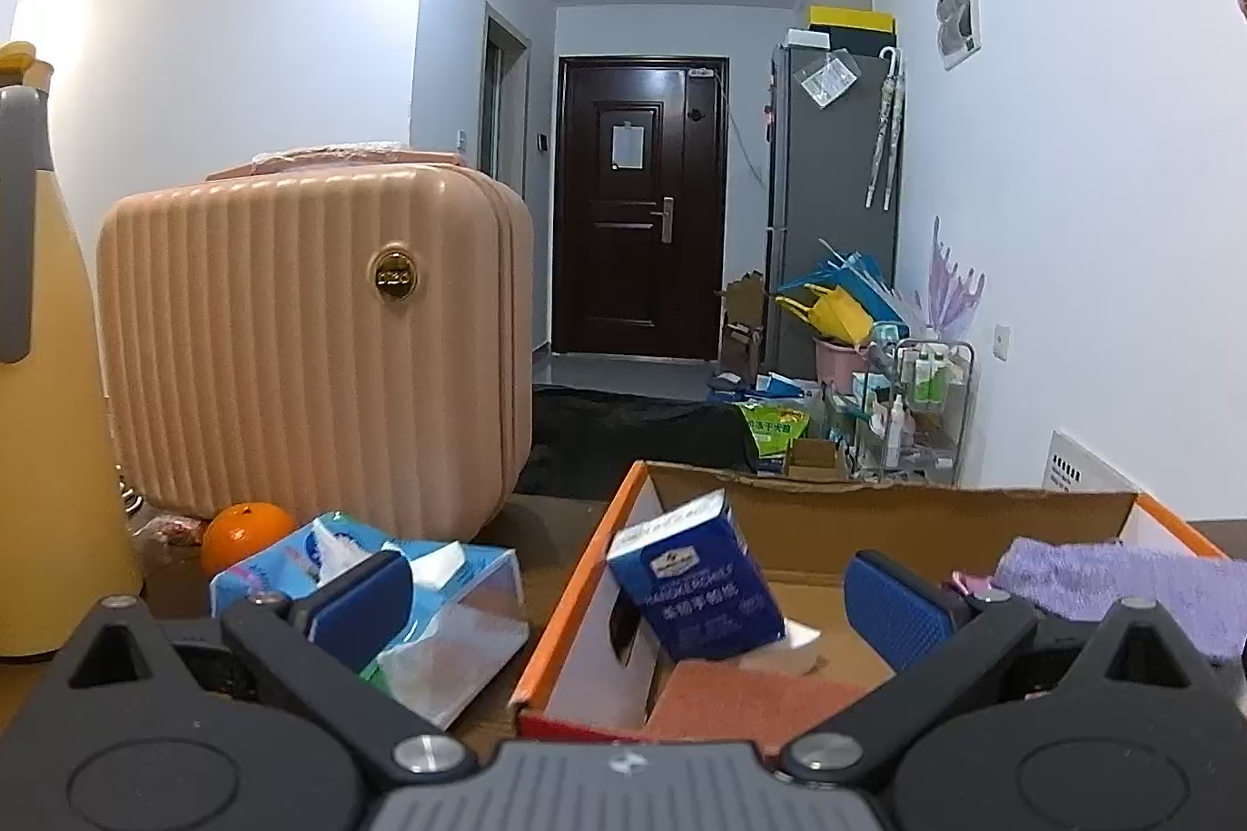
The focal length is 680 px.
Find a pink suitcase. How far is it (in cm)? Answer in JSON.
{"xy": [317, 338], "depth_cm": 35.5}
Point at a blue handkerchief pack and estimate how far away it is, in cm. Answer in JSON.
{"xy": [694, 588], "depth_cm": 27.8}
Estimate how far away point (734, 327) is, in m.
3.955
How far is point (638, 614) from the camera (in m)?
0.303
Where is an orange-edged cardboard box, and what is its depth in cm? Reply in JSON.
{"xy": [889, 510], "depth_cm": 37.2}
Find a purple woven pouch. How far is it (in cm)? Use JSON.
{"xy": [1183, 588], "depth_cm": 21.3}
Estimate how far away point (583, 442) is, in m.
1.213
